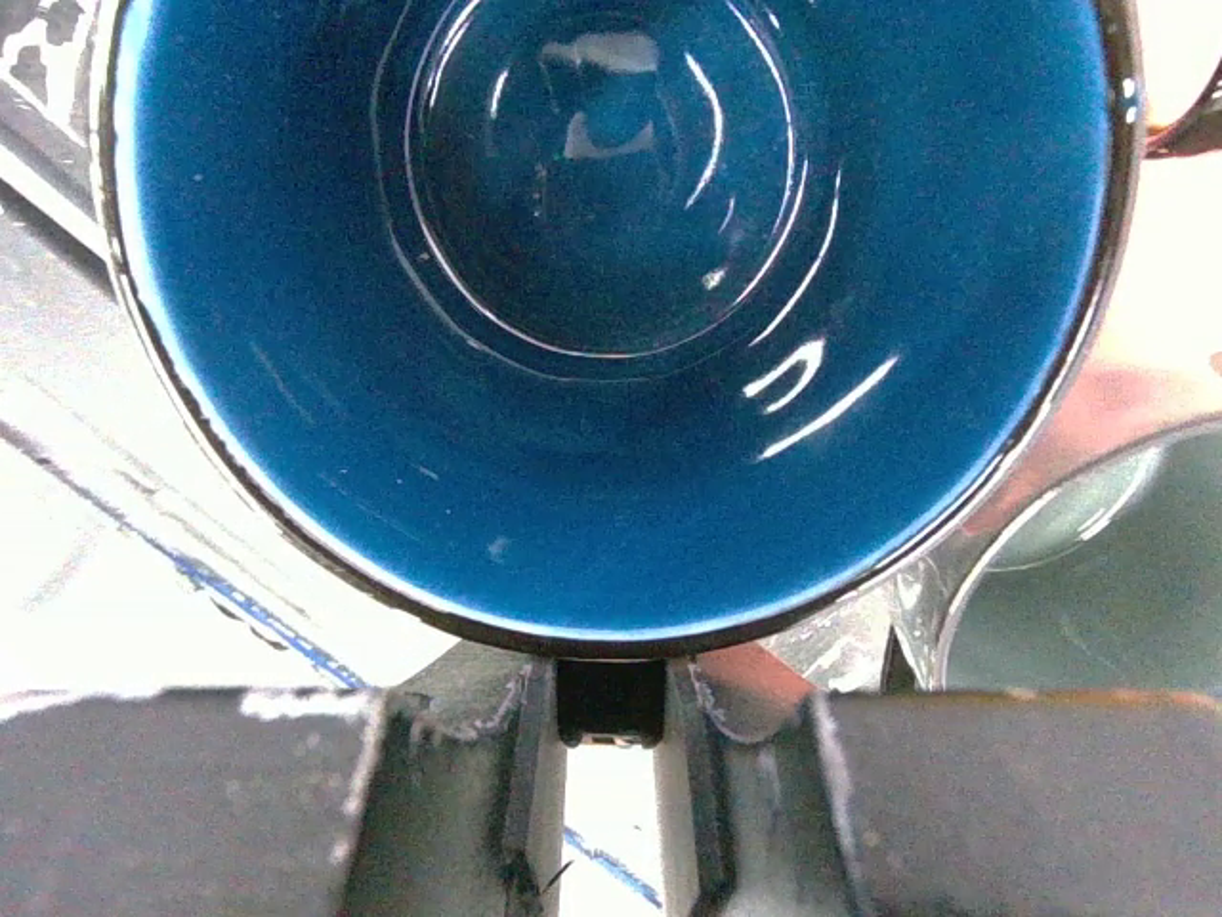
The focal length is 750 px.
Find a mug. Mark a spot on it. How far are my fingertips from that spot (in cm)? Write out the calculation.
Where the fingertips would meet: at (609, 564), depth ≈ 14.9 cm
Mug: at (613, 325), depth ≈ 14.3 cm
Forward = object depth - fingertip depth = 14.3 - 14.9 = -0.6 cm
Right of the fingertips ≈ 0.1 cm
Down from the fingertips ≈ -4.6 cm
Straight-line distance = √(forward² + right² + down²) = √((-0.6)² + 0.1² + (-4.6)²) = 4.6 cm
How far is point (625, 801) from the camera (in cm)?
27.5
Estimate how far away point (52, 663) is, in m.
0.257
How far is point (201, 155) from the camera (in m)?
0.080
